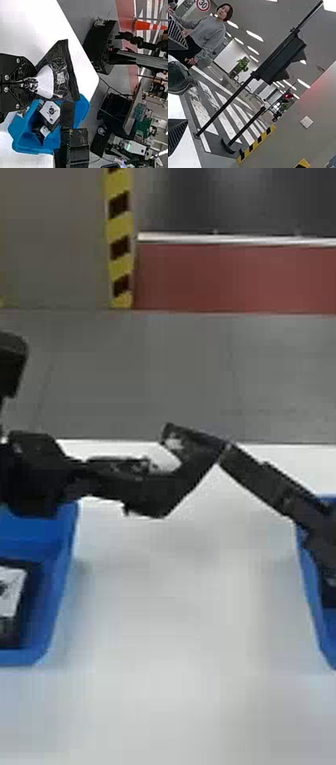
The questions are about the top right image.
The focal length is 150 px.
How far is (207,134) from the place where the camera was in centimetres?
231.8

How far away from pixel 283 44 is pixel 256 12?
10.424 ft

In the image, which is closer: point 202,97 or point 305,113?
point 305,113

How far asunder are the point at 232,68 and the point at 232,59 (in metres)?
0.425

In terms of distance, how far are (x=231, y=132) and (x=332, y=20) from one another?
2.777m

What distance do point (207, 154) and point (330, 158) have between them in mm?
1776

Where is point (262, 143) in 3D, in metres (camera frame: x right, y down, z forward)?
(0.147, 0.888, 2.298)

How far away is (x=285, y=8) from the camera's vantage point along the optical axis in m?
3.405

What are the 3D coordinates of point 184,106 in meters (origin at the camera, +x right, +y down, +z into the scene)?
(-1.136, 0.383, 2.469)

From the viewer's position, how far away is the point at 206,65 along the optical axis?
711.2 centimetres

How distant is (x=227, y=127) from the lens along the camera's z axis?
126.05 inches

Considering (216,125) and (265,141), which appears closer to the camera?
(265,141)

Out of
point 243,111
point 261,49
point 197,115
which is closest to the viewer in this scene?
point 197,115

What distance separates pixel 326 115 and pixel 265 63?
1.030 metres

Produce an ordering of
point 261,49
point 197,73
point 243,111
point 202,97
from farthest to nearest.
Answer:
1. point 261,49
2. point 243,111
3. point 197,73
4. point 202,97

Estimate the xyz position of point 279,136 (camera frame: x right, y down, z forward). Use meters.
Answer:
(0.382, 0.750, 2.219)

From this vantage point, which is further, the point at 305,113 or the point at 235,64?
the point at 235,64

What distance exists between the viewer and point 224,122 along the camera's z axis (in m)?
3.308

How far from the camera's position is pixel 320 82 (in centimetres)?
229.4

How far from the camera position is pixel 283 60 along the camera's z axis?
198.6 cm

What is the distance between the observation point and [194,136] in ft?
6.522

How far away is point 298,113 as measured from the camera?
2.241 metres

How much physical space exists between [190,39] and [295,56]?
140.7cm
